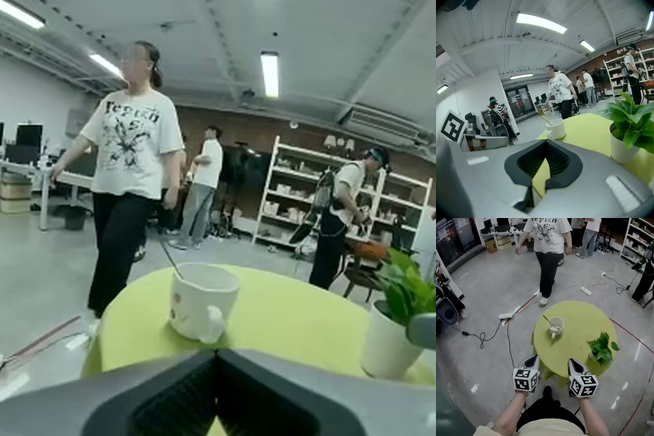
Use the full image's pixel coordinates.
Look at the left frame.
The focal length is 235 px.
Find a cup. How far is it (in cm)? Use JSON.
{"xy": [202, 302], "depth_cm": 30.7}
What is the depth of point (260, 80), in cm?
361.6
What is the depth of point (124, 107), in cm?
121.4
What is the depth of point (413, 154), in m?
3.445
